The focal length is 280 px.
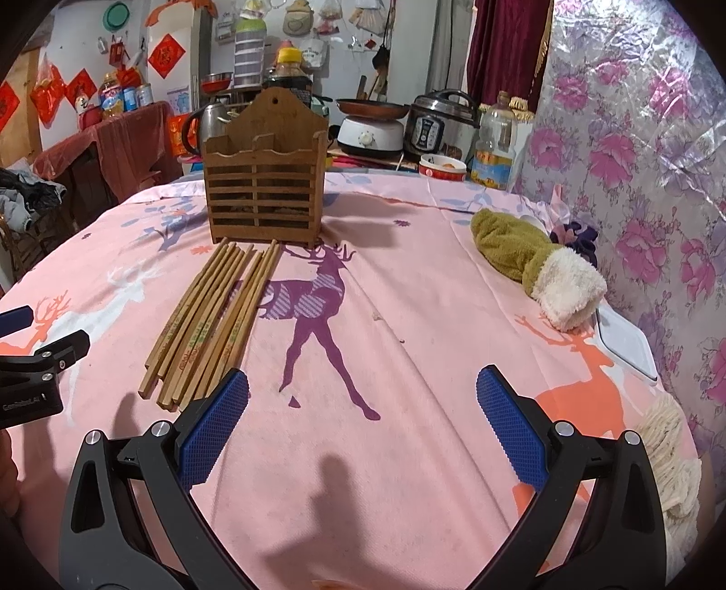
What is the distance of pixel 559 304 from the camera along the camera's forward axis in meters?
0.237

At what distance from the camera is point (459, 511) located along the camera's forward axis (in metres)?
0.111

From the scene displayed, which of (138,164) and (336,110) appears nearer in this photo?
(138,164)

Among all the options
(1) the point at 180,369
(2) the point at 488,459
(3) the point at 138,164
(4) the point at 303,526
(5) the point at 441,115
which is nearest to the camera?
(4) the point at 303,526

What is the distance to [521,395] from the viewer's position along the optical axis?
0.176m

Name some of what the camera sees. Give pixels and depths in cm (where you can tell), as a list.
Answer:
- white tray (626,345)
- holder (266,191): 29.5 cm
- floral sheet (635,182)
- chopsticks (213,318): 21.3 cm
- bowl (443,167): 59.5 cm

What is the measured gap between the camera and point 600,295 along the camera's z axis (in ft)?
0.721

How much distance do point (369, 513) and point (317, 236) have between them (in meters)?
0.310

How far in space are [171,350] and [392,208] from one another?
389 millimetres

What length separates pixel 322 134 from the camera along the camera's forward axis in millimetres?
278

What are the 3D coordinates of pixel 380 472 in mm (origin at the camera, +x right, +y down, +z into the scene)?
(10, 102, 132)

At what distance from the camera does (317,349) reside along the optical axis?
0.203m

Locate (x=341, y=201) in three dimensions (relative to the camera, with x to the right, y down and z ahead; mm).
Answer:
(-37, -149, 451)

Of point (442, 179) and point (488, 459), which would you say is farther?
point (442, 179)

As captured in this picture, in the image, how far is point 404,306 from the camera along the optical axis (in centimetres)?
25.0

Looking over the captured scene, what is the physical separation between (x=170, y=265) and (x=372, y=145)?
732 millimetres

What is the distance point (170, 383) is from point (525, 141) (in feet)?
2.716

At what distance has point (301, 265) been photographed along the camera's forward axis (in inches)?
11.64
